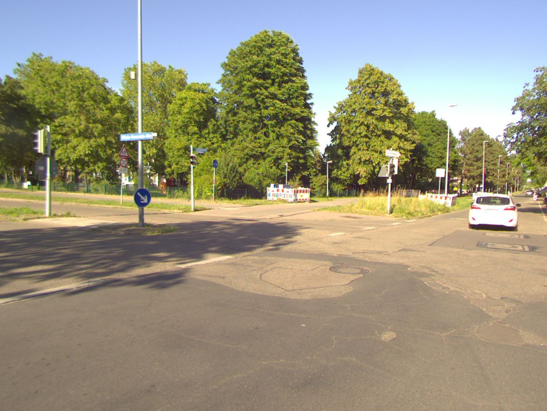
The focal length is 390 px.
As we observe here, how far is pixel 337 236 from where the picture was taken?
11259mm

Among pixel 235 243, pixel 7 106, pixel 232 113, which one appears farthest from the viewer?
pixel 232 113

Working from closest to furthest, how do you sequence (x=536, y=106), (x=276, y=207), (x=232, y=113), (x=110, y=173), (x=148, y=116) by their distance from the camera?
(x=276, y=207) → (x=536, y=106) → (x=110, y=173) → (x=232, y=113) → (x=148, y=116)

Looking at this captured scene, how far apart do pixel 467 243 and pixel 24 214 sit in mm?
14694

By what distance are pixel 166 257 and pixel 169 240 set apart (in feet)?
6.95

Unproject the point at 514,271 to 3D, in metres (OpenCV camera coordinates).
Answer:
(4.39, 1.16, 7.23)

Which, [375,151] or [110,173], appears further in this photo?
[375,151]

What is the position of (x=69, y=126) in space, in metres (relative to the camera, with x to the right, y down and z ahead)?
(-17.84, -6.61, 34.07)

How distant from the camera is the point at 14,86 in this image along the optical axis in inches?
1323

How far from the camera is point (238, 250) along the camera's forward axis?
8.59 m

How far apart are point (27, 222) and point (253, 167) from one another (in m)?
24.3

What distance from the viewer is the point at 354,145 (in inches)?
2122

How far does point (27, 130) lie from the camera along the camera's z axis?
40482 millimetres

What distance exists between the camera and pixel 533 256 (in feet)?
29.3

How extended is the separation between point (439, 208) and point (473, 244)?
18627 mm

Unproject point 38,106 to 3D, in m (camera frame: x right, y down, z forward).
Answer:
(-23.67, -9.56, 39.09)

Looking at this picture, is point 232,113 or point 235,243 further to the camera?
point 232,113

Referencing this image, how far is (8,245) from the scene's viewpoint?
8.09 m

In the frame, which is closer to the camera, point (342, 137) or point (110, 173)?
point (110, 173)

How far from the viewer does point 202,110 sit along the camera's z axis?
4215 centimetres

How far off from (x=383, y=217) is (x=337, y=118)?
3854 centimetres

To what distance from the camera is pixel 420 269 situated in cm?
702

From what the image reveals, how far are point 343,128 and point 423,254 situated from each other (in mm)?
46449
